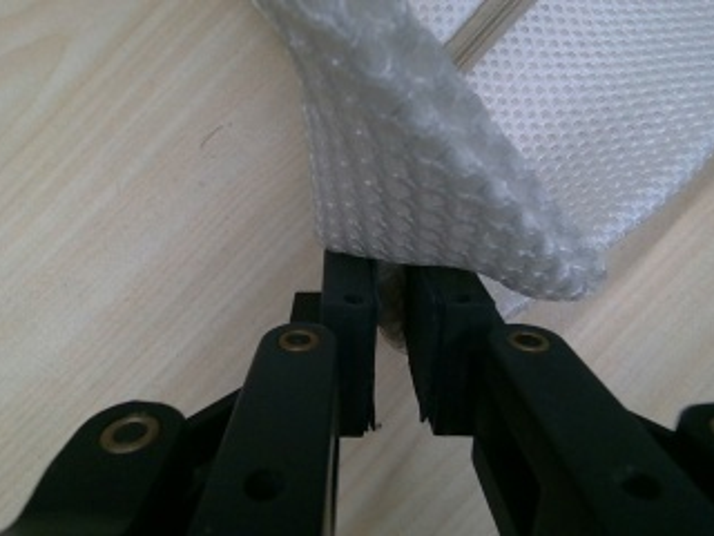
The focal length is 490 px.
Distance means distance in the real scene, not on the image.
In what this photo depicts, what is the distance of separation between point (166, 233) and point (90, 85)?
0.055m

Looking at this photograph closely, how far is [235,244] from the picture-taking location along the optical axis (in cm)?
14.5

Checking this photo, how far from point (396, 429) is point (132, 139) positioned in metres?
0.119

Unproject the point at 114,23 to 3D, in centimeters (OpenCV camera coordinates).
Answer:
(-7.9, -7.9, 15.6)

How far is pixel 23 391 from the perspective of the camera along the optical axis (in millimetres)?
136

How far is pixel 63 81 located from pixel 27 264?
59 mm

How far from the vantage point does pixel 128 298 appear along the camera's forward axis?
142 millimetres

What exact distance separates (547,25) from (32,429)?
0.197 metres

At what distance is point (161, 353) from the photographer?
5.48 inches

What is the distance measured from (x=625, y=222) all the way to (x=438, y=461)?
8.8cm

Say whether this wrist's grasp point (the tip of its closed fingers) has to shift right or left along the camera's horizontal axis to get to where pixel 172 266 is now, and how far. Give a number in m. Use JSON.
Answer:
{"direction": "left", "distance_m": 0.064}

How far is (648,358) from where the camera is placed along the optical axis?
5.64 inches

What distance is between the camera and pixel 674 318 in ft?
0.477

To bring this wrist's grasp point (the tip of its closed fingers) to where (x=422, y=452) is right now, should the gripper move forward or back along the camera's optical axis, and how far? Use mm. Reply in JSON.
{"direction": "forward", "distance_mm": 26}

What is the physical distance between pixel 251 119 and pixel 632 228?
0.397ft

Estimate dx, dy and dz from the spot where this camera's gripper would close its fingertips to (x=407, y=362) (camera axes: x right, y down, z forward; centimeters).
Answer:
(0.6, 2.6, 2.9)

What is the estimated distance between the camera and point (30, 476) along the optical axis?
0.435 feet

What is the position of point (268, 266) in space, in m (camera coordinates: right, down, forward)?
(-0.026, 0.000, 0.144)

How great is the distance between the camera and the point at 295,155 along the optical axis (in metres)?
0.150

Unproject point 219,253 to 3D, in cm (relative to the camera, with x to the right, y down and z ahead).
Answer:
(-4.1, -0.4, 14.5)

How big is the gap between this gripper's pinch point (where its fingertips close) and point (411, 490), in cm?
6.5

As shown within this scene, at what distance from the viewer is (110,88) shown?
0.152 meters
